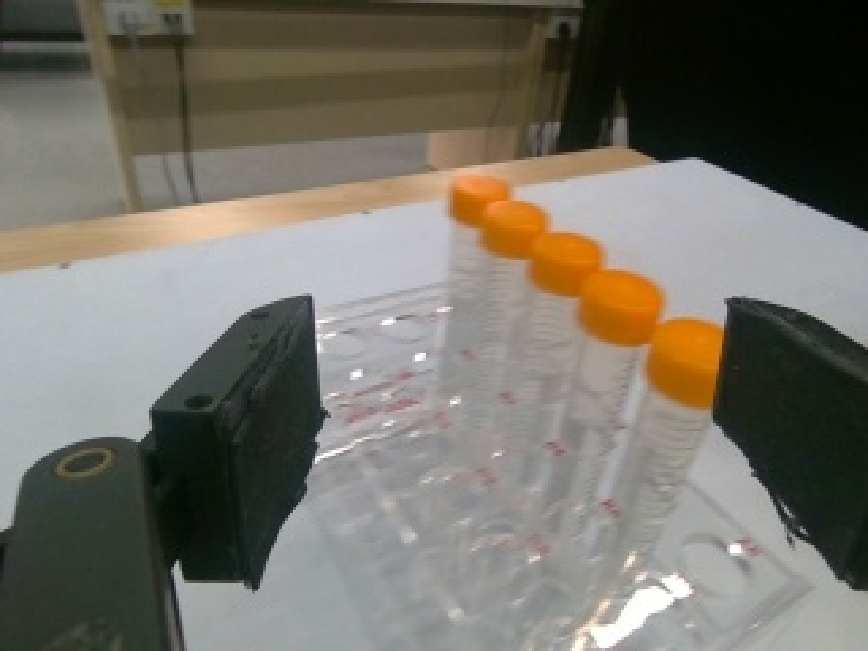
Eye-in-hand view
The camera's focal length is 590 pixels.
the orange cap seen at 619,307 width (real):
1.9 centimetres
